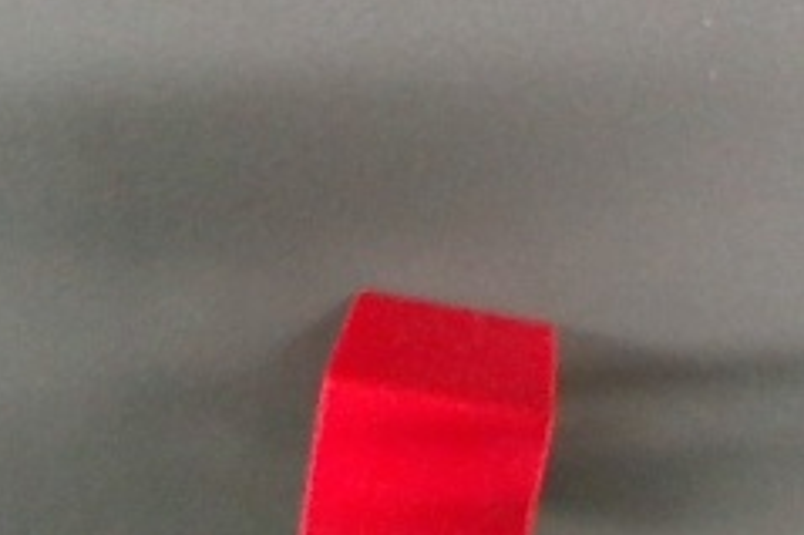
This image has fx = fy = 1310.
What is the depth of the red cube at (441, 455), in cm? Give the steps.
Actual size ≈ 3.5 cm
Edge pixels: (313, 432), (545, 474)
Size in pixels = √((545 − 313)² + (474 − 432)²) = 236 px
Depth = focal length × actual size ÷ size in pixels = 1310 × 3.5 ÷ 236 = 19.4 cm
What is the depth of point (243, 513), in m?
0.238
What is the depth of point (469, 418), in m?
0.193
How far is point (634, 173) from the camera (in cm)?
22.1
